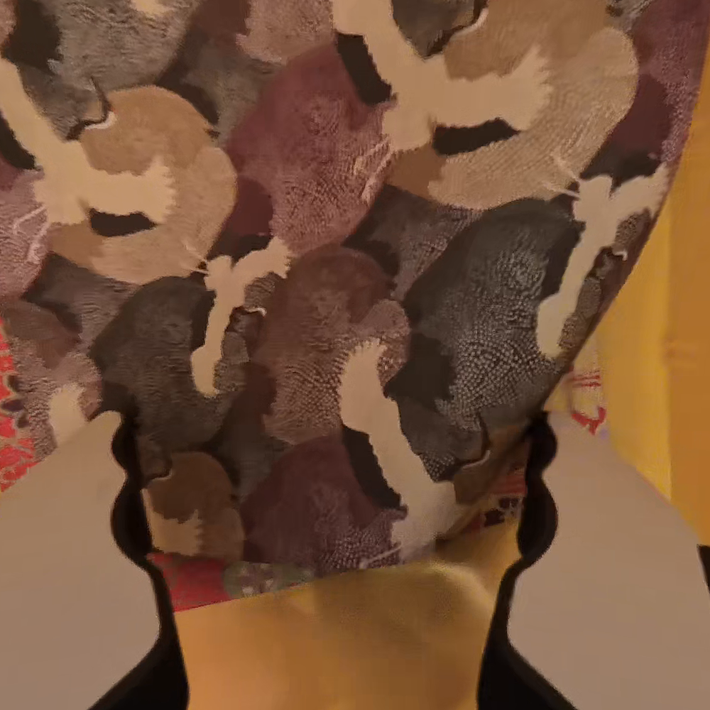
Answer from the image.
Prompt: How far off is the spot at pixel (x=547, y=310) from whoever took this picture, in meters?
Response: 0.110 m.

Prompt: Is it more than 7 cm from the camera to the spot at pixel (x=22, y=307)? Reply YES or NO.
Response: YES.

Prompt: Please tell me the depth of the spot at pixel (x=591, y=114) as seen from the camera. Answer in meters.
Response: 0.106 m.

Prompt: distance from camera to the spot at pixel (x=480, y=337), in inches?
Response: 4.4 in.

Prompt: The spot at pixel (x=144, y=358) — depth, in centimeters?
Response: 12.2 cm.

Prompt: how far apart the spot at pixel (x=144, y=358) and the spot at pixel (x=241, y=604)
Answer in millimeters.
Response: 73 mm.

